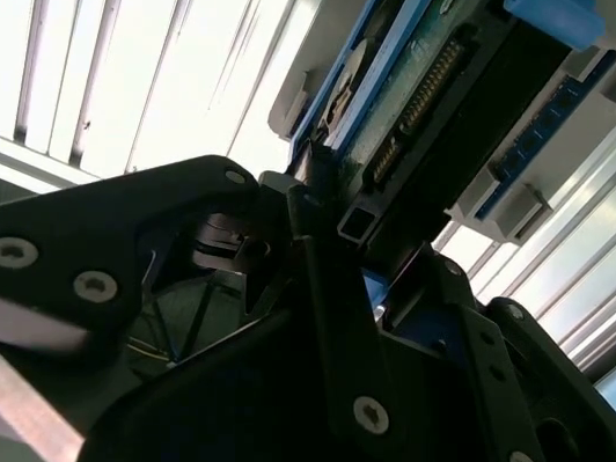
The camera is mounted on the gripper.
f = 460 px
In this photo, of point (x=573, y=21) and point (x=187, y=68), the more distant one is point (x=187, y=68).
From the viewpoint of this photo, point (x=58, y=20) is 29.2 cm away.
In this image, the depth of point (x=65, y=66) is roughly 30.8 cm.
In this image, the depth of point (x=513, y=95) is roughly 9.2 cm.
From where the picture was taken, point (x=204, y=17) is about 28.5 cm away.
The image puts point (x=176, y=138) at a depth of 33.1 cm.
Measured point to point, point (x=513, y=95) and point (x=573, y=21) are 1.7 cm apart.
